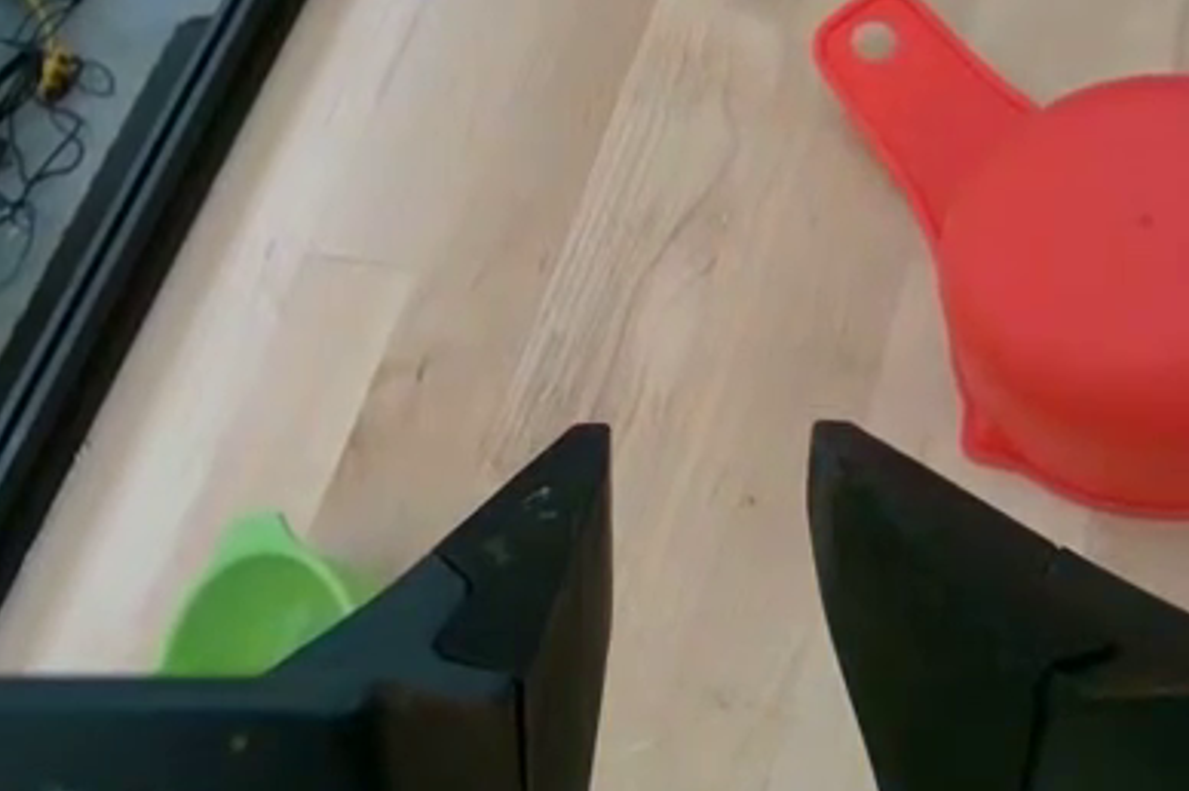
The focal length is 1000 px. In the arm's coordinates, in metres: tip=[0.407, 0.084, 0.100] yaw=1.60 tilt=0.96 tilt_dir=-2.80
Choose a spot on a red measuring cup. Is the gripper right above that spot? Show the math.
Red measuring cup: pixel (1159, 234)
Spot straight below the gripper: (896, 658)
Offset right in the image ≈ 0.059 m
Offset up in the image ≈ 0.050 m
Image right, in the arm's axes = (cos(yaw), sin(yaw)) = (cos(1.60), sin(1.60)) = (-0.029, 1.000)
Image up, in the arm's axes = (-sin(yaw), cos(yaw)) = (-1.000, -0.029)
Move = offset right × image right + offset up × image up = 0.059 × (-0.029, 1.000) + 0.050 × (-1.000, -0.029) = (-0.052, 0.058) m
Goal = tip + move = (0.407, 0.084) + (-0.052, 0.058) = (0.355, 0.142) m
Distance to move = √((-0.052)² + 0.058²) = 0.078 m
Lined up (within 0.02 m)? 0.078 ≥ 0.02, so no
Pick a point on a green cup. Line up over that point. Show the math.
Green cup: pixel (277, 593)
Spot straight below the gripper: (896, 658)
Offset right in the image ≈ -0.136 m
Offset up in the image ≈ 0.023 m
Image right, in the arm's axes = (cos(yaw), sin(yaw)) = (cos(1.60), sin(1.60)) = (-0.029, 1.000)
Image up, in the arm's axes = (-sin(yaw), cos(yaw)) = (-1.000, -0.029)
Move = offset right × image right + offset up × image up = -0.136 × (-0.029, 1.000) + 0.023 × (-1.000, -0.029) = (-0.019, -0.137) m
Goal = tip + move = (0.407, 0.084) + (-0.019, -0.137) = (0.388, -0.053) m
Distance to move = √((-0.019)² + (-0.137)²) = 0.138 m
Lined up before moving (within 0.02 m)? 0.138 ≥ 0.02, so no
